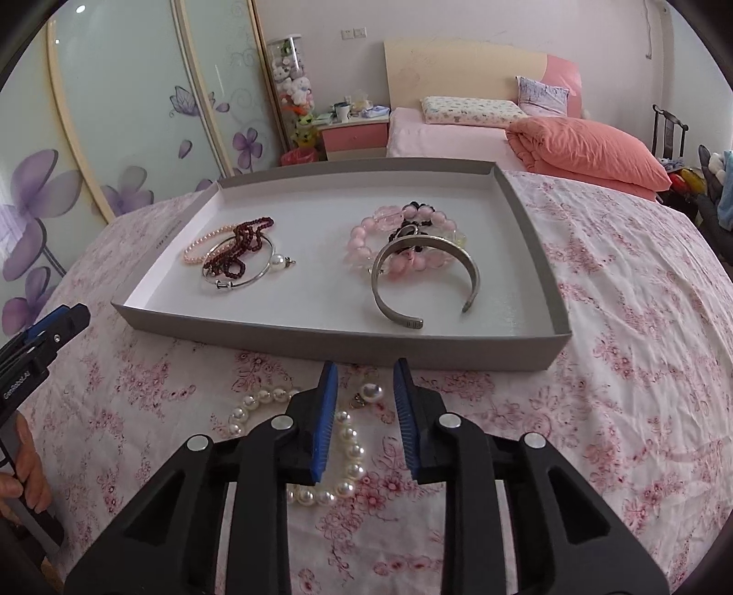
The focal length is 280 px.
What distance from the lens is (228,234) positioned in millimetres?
263

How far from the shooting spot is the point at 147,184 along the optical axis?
2.797 ft

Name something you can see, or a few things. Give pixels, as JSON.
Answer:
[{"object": "white pearl bracelet", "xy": [350, 450]}]

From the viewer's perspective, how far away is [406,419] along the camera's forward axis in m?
0.09

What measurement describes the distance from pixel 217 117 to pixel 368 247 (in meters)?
1.60

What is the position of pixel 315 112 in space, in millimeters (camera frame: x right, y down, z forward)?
(-385, -1398, 1791)

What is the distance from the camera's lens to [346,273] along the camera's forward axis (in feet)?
0.66

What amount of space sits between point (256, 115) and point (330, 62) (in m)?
0.67

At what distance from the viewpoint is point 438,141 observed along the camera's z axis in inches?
46.55

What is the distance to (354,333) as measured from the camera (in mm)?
123

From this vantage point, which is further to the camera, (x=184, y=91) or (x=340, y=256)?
(x=184, y=91)

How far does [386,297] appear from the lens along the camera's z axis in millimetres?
180

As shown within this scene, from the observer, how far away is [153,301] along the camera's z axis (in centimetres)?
21.1

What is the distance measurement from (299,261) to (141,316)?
0.446 ft

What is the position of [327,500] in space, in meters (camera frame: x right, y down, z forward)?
(-0.017, 0.092, 0.102)

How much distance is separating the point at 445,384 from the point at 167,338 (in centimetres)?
20.3

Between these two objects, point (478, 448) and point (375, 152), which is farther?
point (375, 152)

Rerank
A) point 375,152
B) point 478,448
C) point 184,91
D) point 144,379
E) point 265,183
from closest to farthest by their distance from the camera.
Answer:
point 478,448
point 144,379
point 265,183
point 184,91
point 375,152
